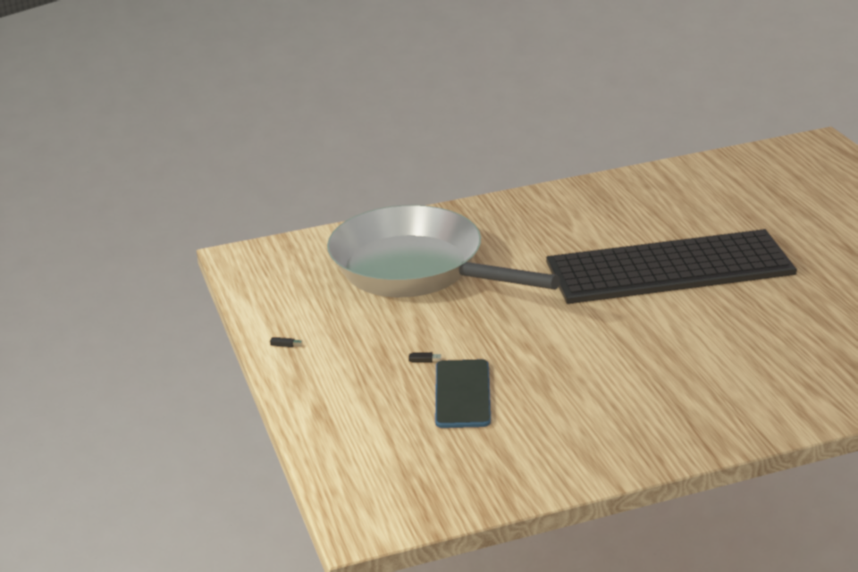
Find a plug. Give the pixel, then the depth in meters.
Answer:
[285, 342], 2.116 meters

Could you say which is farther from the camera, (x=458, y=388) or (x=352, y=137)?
(x=352, y=137)

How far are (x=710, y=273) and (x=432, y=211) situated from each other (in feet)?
1.514

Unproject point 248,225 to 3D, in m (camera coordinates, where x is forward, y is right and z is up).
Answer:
(3.803, -0.465, 0.156)

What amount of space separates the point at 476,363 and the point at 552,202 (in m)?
0.510

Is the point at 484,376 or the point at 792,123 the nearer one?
the point at 484,376

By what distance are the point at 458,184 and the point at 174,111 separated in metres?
1.025

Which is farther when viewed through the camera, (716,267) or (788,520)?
(788,520)

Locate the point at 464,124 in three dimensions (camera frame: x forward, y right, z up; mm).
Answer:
(4283, 103, 470)

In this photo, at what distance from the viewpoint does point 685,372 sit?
6.633ft

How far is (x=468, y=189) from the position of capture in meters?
3.926

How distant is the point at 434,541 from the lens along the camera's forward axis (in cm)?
174.2

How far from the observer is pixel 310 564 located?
266.5 centimetres

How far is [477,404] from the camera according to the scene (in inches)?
77.33

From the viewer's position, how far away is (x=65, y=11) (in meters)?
5.280

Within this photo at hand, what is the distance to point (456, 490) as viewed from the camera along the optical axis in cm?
182.3

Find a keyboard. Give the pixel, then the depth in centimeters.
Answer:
(669, 265), 224.0 centimeters

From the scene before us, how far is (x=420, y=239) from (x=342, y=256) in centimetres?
13.8

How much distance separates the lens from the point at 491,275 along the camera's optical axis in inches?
85.87
